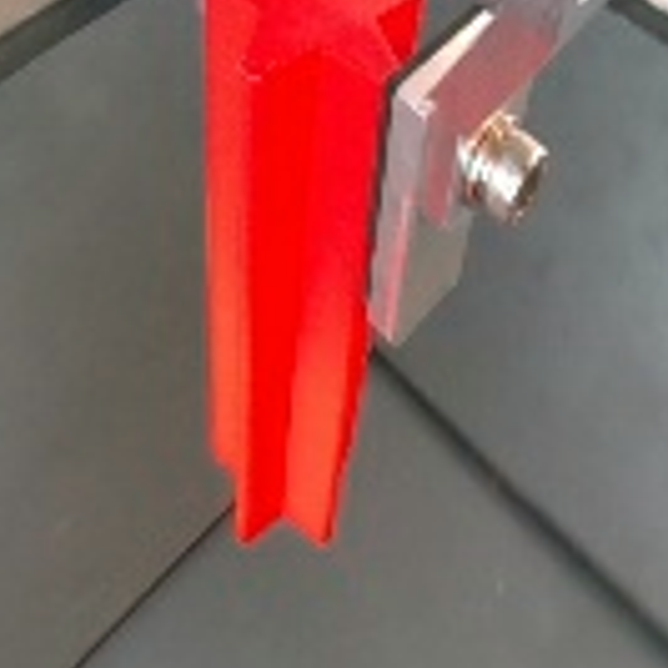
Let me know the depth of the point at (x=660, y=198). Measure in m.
About 0.434 metres.
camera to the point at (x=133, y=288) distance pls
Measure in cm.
About 41.4 centimetres.
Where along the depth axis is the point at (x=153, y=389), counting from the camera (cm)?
About 42.1 centimetres.
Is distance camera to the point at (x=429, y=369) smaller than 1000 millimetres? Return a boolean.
True
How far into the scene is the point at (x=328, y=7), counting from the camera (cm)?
About 12.8 centimetres.
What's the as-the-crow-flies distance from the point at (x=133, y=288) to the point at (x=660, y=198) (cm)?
About 28.4 centimetres.
